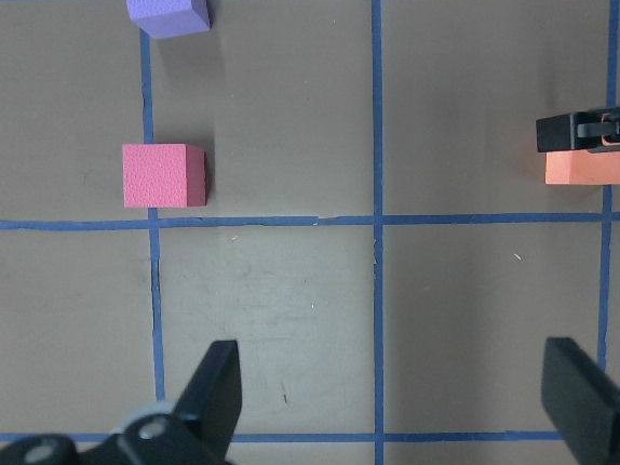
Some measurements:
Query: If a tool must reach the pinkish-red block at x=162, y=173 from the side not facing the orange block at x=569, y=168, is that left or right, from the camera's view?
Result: Left.
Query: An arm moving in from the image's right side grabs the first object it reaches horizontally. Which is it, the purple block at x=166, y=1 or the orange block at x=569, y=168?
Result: The orange block.
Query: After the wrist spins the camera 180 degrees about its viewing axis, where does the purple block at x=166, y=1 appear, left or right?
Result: Right.
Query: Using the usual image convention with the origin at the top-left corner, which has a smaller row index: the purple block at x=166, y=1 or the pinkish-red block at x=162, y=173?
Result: The purple block.
